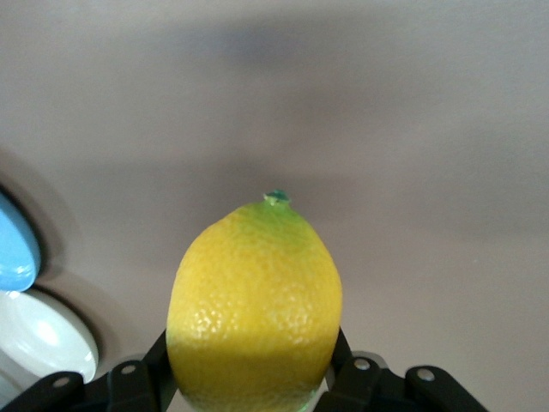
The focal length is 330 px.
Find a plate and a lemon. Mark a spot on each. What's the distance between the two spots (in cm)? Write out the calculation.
Plate: at (45, 336), depth ≈ 50.5 cm
Lemon: at (254, 312), depth ≈ 10.1 cm
Offset in the image plane ≈ 38.7 cm
Depth offset = 50.5 - 10.1 = 40.4 cm
Straight-line distance = √(offset in the image plane² + depth offset²) = √(38.7² + 40.4²) = 55.9 cm
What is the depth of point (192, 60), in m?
0.226
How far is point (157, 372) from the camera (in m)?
0.117
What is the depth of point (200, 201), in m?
0.293
